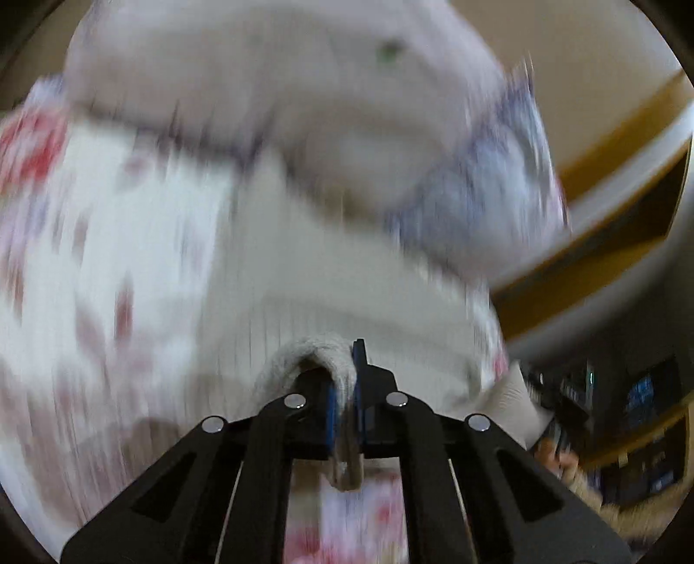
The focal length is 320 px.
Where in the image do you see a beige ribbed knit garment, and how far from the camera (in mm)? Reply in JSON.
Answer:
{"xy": [347, 282], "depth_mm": 355}

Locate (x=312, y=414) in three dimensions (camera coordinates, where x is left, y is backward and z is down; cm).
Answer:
(1.2, -7.6, 3.2)

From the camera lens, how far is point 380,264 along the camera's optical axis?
0.44 meters

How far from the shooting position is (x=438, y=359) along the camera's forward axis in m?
0.42

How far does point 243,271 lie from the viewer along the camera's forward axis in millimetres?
253

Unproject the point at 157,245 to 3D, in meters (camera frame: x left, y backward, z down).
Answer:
(0.160, -0.201, -0.039)

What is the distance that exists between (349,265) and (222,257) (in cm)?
17.2

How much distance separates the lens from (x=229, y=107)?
10.07 inches

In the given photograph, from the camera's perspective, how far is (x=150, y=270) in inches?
7.36

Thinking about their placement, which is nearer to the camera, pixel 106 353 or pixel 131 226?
pixel 106 353

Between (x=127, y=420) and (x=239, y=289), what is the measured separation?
14.2cm

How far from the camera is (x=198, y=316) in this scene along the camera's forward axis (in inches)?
7.88

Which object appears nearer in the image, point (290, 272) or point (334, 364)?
point (334, 364)

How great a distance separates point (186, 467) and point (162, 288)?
175 mm

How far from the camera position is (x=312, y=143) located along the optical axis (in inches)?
13.09

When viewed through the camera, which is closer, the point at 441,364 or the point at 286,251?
the point at 286,251

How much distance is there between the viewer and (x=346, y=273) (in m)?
0.36

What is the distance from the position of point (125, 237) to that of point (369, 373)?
215 mm
